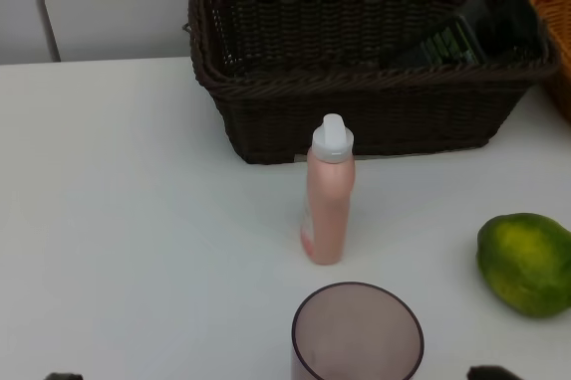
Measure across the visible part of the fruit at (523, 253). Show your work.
Physical size ≈ 7.2 cm
Opposite edges: (523, 213), (523, 313)
Size in the image = 313 − 213 = 100 px
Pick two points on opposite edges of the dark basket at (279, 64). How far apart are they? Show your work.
Physical size ≈ 26.4 cm
Opposite edges: (199, 82), (536, 82)
Size in the image = 536 − 199 = 337 px
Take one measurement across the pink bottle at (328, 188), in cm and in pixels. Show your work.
Physical size ≈ 3.1 cm
Opposite edges: (307, 187), (351, 191)
Size in the image = √((351 − 307)² + (191 − 187)²) = 44 px
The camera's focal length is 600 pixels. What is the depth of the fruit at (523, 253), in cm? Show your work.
Depth = focal length × physical size / size in the image = 600 × 7.2 / 100 = 43.2 cm
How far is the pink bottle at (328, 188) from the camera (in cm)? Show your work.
Depth = focal length × physical size / size in the image = 600 × 3.1 / 44 = 42.3 cm
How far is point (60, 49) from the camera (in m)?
0.666
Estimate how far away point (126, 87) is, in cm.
61.9
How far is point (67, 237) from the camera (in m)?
0.487
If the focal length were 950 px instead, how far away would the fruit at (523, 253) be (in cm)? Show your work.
Depth = focal length × physical size / size in the image = 950 × 7.2 / 100 = 68.4 cm
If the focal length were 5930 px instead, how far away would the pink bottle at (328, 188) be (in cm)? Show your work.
Depth = focal length × physical size / size in the image = 5930 × 3.1 / 44 = 417.8 cm
